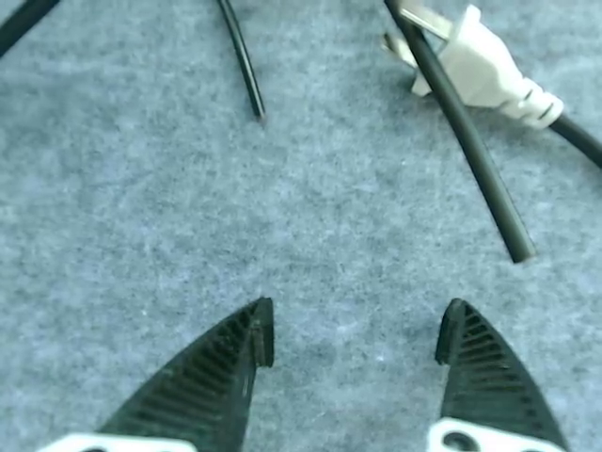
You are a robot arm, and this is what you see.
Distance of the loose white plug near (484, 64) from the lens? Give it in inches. About 4.2 in.
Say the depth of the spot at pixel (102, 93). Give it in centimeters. About 12.6 cm from the camera.
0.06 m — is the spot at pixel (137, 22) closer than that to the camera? No.
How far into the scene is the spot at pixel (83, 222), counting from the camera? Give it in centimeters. The camera is 12.6 cm from the spot at pixel (83, 222).
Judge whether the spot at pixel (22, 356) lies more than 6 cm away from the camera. Yes.
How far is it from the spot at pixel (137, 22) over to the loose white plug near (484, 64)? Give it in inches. My estimate is 3.9 in.
